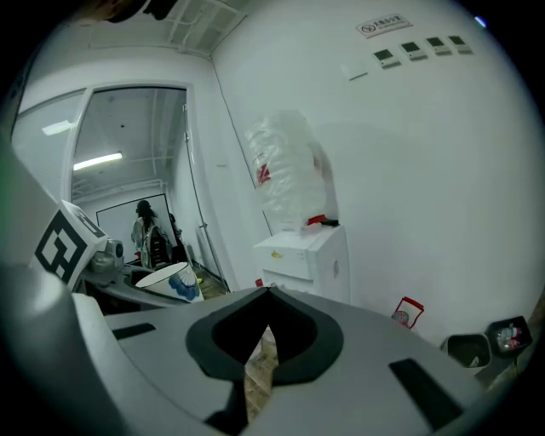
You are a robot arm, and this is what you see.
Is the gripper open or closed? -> The gripper looks partly open, with a crinkled brownish item showing between its jaws.
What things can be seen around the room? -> Water dispenser, bins, white bucket, people, wall switches, doorway
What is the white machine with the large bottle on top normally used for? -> Dispensing drinking water
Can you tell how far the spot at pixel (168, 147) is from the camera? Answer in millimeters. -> Measured from the camera, the spot at pixel (168, 147) is 2440 mm away.
